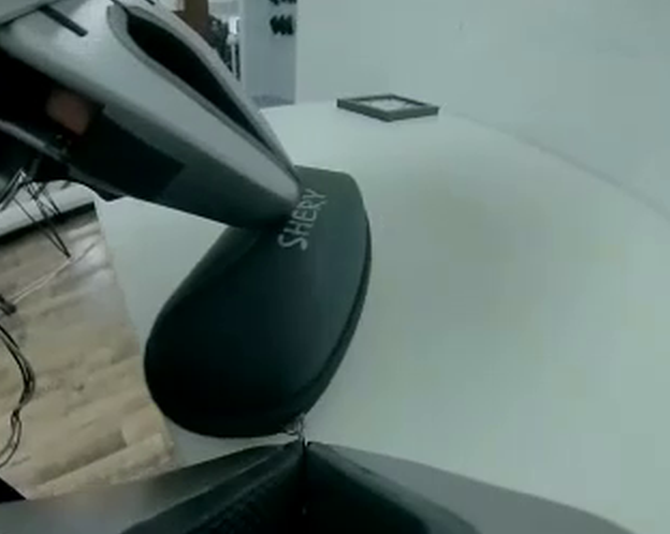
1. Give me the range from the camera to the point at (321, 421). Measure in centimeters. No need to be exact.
Roughly 12 cm from the viewpoint.
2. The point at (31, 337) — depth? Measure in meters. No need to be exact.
0.98 m from the camera.
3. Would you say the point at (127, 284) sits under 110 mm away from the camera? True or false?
False.
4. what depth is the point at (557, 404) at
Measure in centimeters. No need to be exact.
The point at (557, 404) sits about 14 cm away.
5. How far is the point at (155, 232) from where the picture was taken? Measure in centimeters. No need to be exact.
The camera is 21 cm from the point at (155, 232).
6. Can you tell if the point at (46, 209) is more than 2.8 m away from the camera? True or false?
False.
